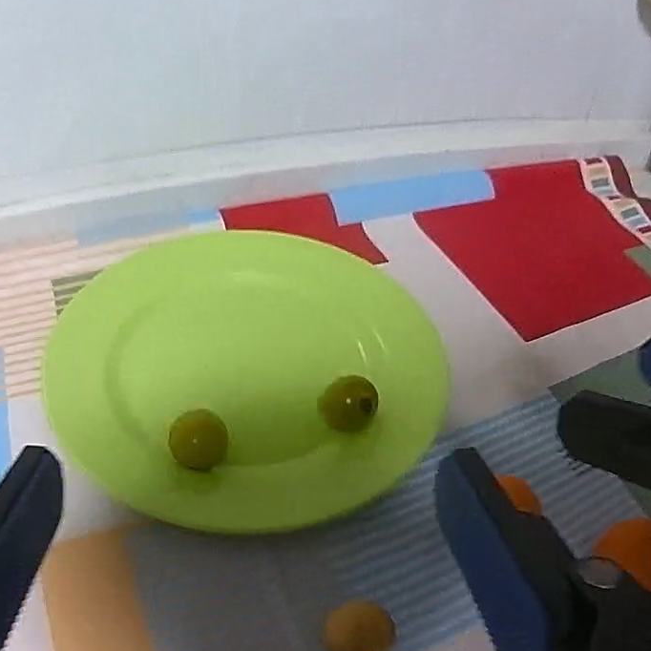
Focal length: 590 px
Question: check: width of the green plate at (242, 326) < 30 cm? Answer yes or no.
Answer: Yes.

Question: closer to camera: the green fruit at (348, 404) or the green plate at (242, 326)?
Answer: The green fruit is the nearer one.

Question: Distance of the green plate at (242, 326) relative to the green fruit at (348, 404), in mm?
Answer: Roughly 94 mm in a straight line.

